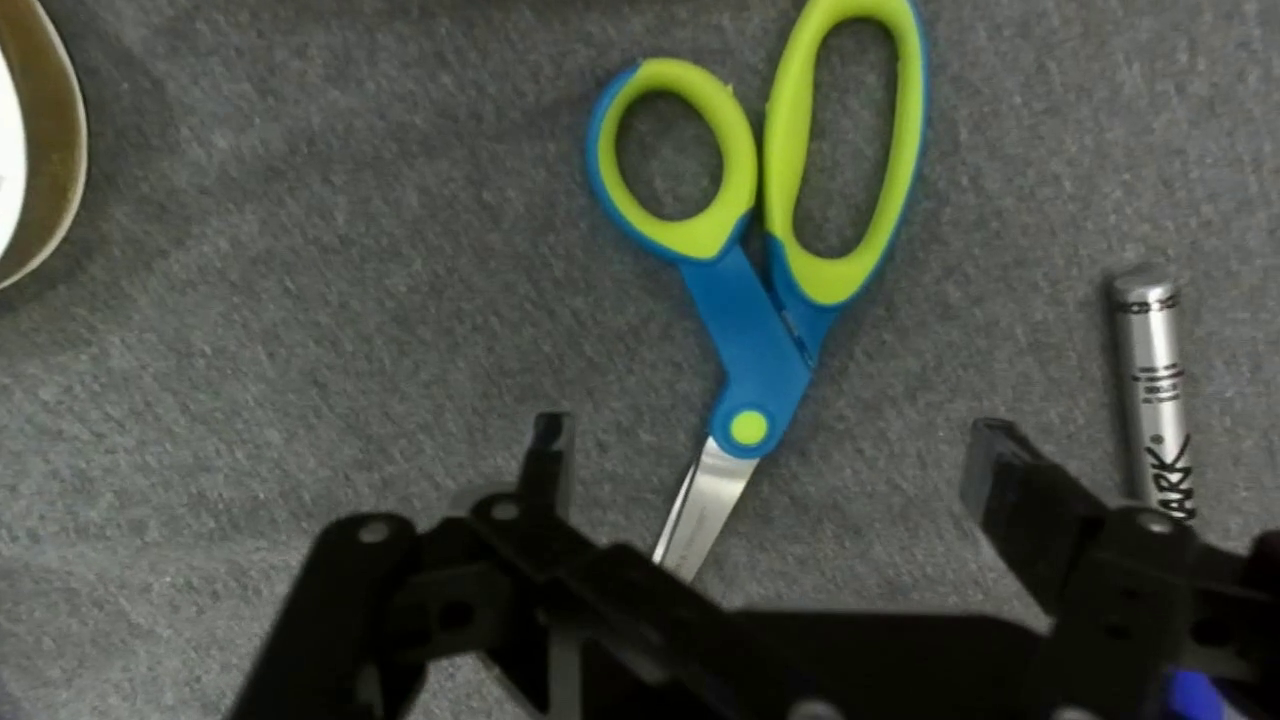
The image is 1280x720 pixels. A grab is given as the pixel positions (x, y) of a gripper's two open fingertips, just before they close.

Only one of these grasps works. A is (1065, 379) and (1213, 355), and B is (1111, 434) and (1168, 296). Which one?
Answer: A

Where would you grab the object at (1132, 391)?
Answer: [[1078, 402], [1204, 375]]

